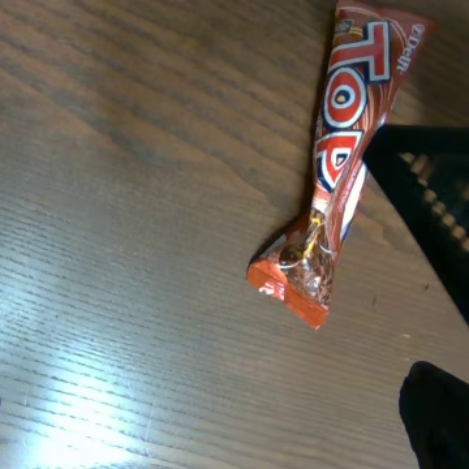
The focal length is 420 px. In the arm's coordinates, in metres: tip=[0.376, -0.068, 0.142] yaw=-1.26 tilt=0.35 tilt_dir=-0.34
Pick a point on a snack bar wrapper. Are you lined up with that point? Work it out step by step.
Snack bar wrapper: at (379, 33)
Where the gripper would land: (140, 248)
Gap right in the picture ≈ 0.120 m
Gap up in the picture ≈ 0.115 m
Picture right, in the arm's axes = (cos(yaw), sin(yaw)) = (cos(-1.26), sin(-1.26)) = (0.306, -0.952)
Picture up, in the arm's axes = (-sin(yaw), cos(yaw)) = (0.952, 0.306)
Move = gap right × picture right + gap up × picture up = 0.120 × (0.306, -0.952) + 0.115 × (0.952, 0.306) = (0.146, -0.079) m
New position = tip + move = (0.376, -0.068) + (0.146, -0.079) = (0.522, -0.147) m
Length of the move = √(0.146² + (-0.079)²) = 0.166 m
Lined up (within 0.02 m)? 0.166 ≥ 0.02, so no
